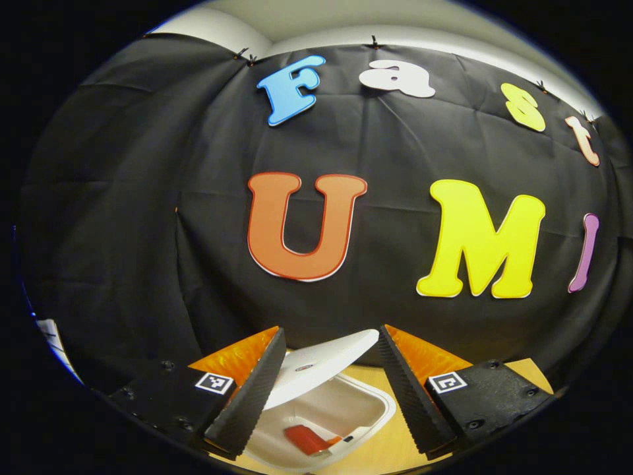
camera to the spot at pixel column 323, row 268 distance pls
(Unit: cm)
The z-distance from the camera to the spot at pixel column 323, row 268 is 48.3 cm.
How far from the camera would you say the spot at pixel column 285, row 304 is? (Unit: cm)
Relative to the camera, the spot at pixel column 285, row 304 sits at a depth of 51.8 cm.
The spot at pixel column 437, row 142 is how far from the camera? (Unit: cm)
The spot at pixel column 437, row 142 appears at a camera distance of 41.5 cm.
